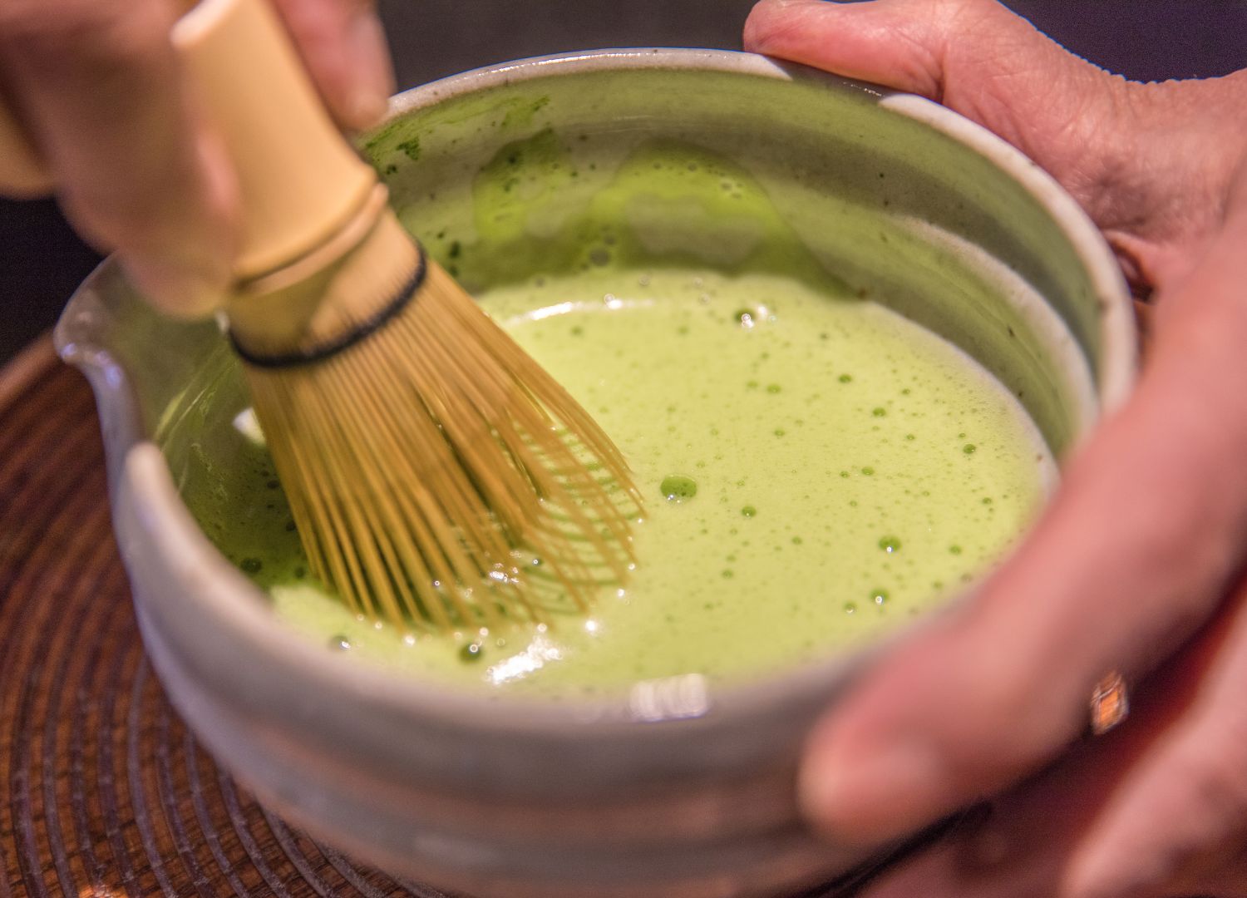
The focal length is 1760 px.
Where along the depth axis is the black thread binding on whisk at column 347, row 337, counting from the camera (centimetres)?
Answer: 24.8
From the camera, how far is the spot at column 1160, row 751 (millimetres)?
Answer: 236
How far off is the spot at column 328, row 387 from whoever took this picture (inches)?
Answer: 9.9
